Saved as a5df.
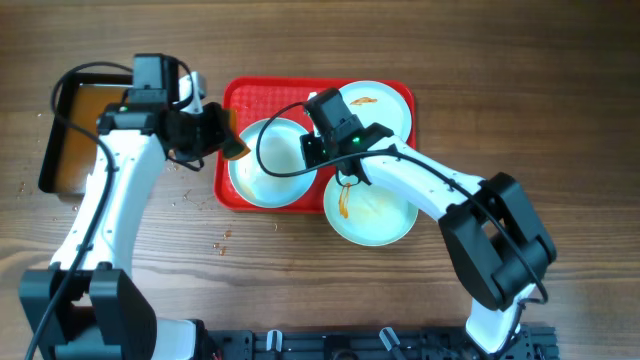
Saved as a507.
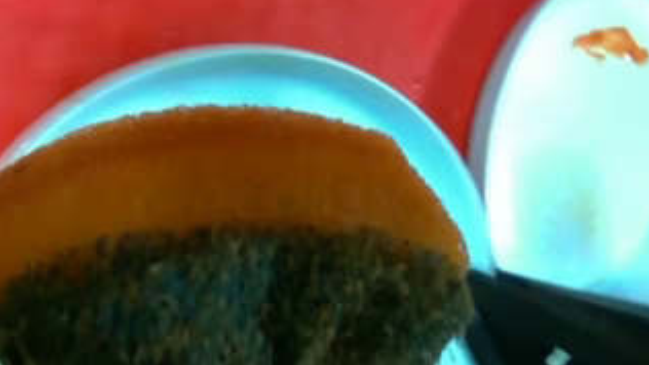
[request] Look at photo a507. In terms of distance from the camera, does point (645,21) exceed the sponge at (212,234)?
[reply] yep
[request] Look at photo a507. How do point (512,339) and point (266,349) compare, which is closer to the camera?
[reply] point (266,349)
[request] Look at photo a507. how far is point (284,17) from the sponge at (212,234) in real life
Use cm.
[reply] 20.0 centimetres
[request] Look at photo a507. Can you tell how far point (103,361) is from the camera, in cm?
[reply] 6.2 centimetres
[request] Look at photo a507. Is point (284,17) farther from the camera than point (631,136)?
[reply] nope
